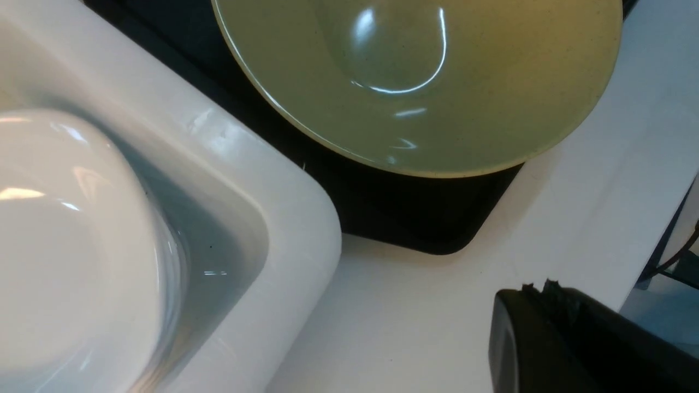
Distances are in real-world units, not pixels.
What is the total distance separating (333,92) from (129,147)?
137 millimetres

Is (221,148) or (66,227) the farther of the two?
(66,227)

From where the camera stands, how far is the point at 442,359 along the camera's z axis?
0.300 meters

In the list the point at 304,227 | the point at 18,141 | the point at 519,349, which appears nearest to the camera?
the point at 519,349

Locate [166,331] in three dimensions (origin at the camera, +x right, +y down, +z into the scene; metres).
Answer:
(-0.071, 0.049, 0.189)

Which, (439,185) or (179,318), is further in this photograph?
(439,185)

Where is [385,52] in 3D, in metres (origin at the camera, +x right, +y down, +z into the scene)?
(0.023, -0.101, 0.331)

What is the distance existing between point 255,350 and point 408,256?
174 millimetres

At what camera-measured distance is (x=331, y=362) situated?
0.950 ft

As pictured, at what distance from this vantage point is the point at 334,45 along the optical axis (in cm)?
32.3

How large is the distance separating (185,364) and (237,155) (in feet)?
0.218

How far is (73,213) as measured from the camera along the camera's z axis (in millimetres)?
208

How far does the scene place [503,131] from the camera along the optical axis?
26.7 cm

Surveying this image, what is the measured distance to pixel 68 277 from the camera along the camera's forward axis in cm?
20.5

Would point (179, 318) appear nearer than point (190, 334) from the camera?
Yes

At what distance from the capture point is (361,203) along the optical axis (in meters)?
0.302

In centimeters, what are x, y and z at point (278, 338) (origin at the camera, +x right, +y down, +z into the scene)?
(-2.3, 4.2, 15.2)

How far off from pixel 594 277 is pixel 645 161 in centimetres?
9.6

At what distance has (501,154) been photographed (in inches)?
9.77

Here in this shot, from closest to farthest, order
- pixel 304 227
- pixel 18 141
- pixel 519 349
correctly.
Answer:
pixel 519 349 → pixel 304 227 → pixel 18 141

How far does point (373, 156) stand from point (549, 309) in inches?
5.57

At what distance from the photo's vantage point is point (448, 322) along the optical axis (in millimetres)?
305

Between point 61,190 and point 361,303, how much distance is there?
6.73 inches
